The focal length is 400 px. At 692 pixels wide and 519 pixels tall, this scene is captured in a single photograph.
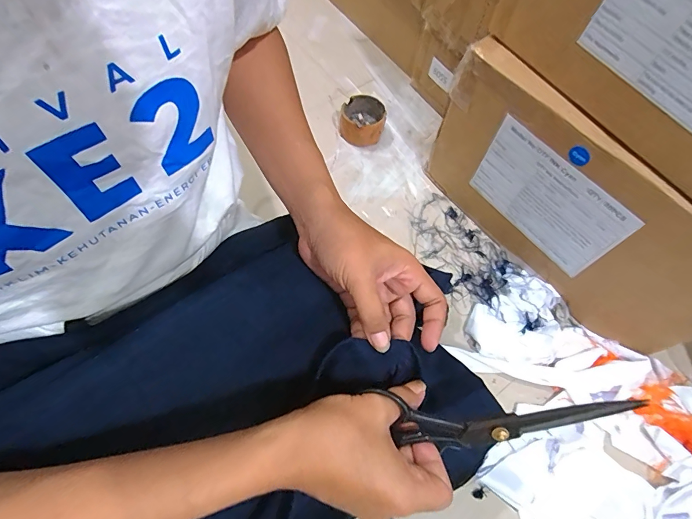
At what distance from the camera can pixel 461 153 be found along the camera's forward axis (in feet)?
2.036

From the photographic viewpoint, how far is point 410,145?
0.760 metres

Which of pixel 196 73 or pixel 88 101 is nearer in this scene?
pixel 88 101

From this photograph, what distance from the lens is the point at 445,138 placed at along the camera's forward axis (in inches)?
24.71

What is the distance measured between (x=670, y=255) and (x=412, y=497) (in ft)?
1.303

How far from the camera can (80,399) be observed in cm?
29.9

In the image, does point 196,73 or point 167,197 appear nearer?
point 196,73

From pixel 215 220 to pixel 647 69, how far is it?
43.8 cm

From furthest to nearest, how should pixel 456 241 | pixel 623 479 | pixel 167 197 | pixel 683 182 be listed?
1. pixel 456 241
2. pixel 623 479
3. pixel 683 182
4. pixel 167 197

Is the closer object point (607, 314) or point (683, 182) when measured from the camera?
point (683, 182)

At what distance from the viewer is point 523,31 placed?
473 mm

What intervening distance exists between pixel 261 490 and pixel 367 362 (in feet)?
0.429

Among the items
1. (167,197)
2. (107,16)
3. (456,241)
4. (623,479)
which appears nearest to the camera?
(107,16)

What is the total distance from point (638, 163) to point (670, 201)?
0.169 ft

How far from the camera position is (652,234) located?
0.447 meters

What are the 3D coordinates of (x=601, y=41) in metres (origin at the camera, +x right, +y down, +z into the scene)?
(0.261, -0.222, 0.407)

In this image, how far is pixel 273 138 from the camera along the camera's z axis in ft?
1.233

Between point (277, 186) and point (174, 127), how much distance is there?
0.141 meters

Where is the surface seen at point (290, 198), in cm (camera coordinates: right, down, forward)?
(-5.2, -5.8, 37.7)

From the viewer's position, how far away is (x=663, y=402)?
1.788 feet

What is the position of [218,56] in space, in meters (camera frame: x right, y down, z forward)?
(-0.087, -0.139, 0.272)

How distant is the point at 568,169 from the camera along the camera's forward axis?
1.605ft

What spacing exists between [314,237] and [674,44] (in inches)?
14.41
